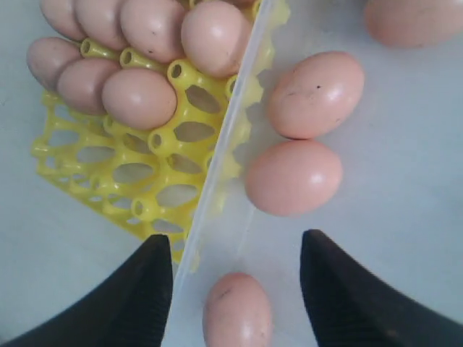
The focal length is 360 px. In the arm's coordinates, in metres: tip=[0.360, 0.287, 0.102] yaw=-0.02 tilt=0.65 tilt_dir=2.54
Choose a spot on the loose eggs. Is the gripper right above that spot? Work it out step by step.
Loose eggs: pixel (293, 177)
Where the gripper would land: (333, 212)
Offset right in the picture ≈ -0.010 m
Offset up in the picture ≈ 0.024 m
Picture right, in the arm's axes = (cos(yaw), sin(yaw)) = (cos(-0.02), sin(-0.02)) = (1.000, -0.020)
Picture up, in the arm's axes = (-sin(yaw), cos(yaw)) = (0.020, 1.000)
Move = offset right × picture right + offset up × picture up = -0.010 × (1.000, -0.020) + 0.024 × (0.020, 1.000) = (-0.010, 0.024) m
Goal = tip + move = (0.360, 0.287) + (-0.010, 0.024) = (0.350, 0.311) m
Distance to move = √((-0.010)² + 0.024²) = 0.026 m
Lined up (within 0.02 m)? 0.026 ≥ 0.02, so no
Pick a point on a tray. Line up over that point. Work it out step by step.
Tray: pixel (137, 181)
Where the gripper would land: (333, 212)
Offset right in the picture ≈ -0.146 m
Offset up in the picture ≈ 0.012 m
Picture right, in the arm's axes = (cos(yaw), sin(yaw)) = (cos(-0.02), sin(-0.02)) = (1.000, -0.020)
Picture up, in the arm's axes = (-sin(yaw), cos(yaw)) = (0.020, 1.000)
Move = offset right × picture right + offset up × picture up = -0.146 × (1.000, -0.020) + 0.012 × (0.020, 1.000) = (-0.146, 0.015) m
Goal = tip + move = (0.360, 0.287) + (-0.146, 0.015) = (0.214, 0.302) m
Distance to move = √((-0.146)² + 0.015²) = 0.147 m
Already lined up (within 0.02 m)? 0.147 ≥ 0.02, so no
